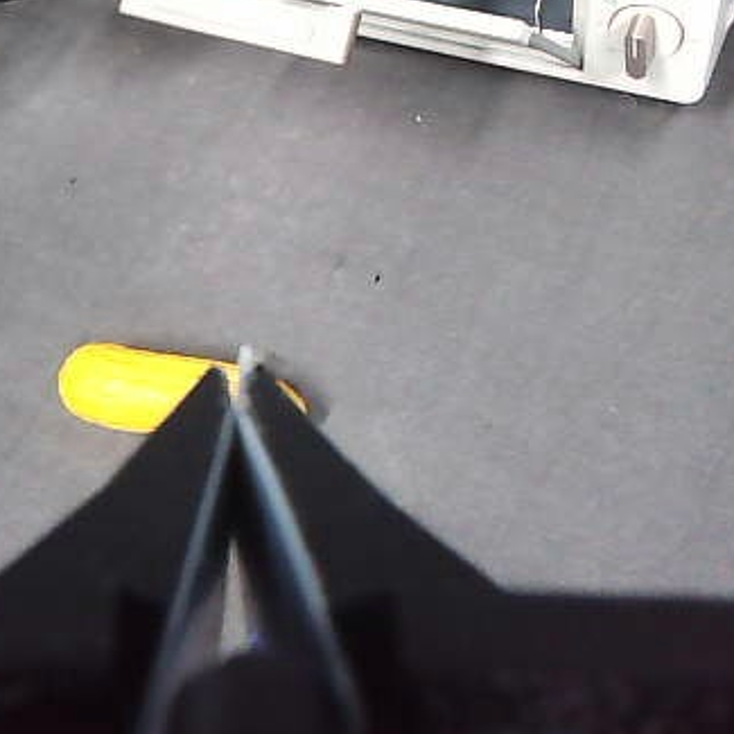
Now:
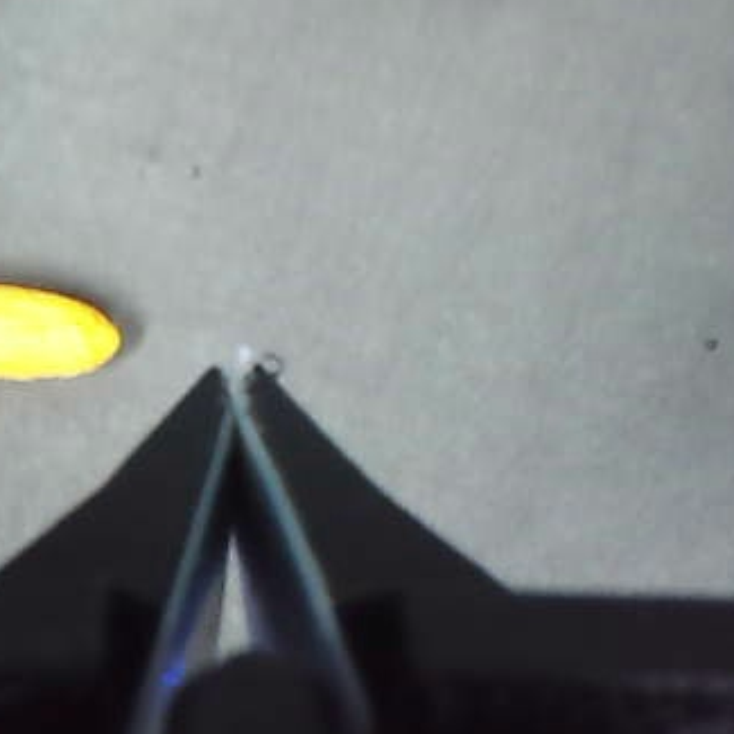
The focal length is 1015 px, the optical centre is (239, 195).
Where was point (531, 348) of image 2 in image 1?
[696, 444]
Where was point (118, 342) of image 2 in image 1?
hidden
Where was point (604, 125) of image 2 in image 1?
out of view
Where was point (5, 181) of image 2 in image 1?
[212, 281]
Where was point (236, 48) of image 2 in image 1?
[415, 175]
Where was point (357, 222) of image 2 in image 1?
[525, 324]
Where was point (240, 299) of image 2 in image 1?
[415, 387]
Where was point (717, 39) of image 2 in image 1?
out of view
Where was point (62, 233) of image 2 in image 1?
[258, 325]
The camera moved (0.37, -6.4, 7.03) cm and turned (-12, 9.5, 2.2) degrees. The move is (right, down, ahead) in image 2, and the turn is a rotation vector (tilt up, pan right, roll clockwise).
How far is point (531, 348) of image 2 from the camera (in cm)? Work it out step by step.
In image 1: (696, 444)
Lens distortion: small
Without the rotation = (696, 444) rotated by (12, -9.5, -2.2) degrees = (501, 205)
Shift in y = 205 − 348 = -143 px
Pixels from centre = 205 − 195 = 10 px
Depth = (focal length × move down − pixels from centre × move ahead) / shift = (1015 × (-6.4) − 10 × 7.03) / (-143) = (-6496 − 70.3) / (-143) = -6566.3 / (-143) = 45.9 cm
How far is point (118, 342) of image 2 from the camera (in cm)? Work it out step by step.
In image 1: hidden, so can't triangulate
Depth ≈ 46.8 cm
